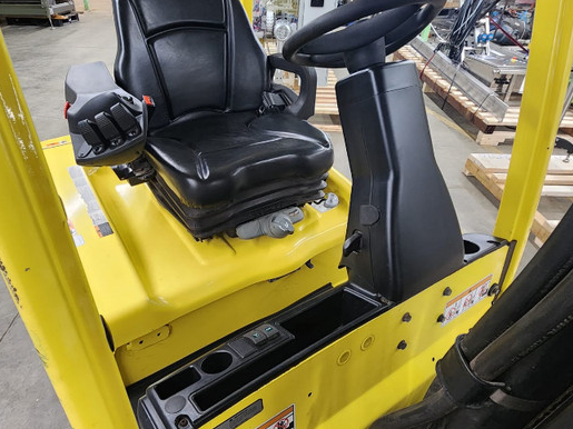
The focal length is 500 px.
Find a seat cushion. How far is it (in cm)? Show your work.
Position in the image: (237, 157)
Edge pixels: (150, 161), (331, 150)
Apparent size = √((331 − 150)² + (161 − 150)²) = 181 px
Actual size ≈ 45.0 cm
Depth = focal length × actual size / apparent size = 500 × 45.0 / 181 = 124.3 cm
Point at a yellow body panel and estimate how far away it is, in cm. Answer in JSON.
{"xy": [322, 420], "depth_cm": 99.0}
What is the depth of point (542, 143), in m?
1.035
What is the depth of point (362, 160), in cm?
98.9
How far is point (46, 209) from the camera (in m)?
0.515
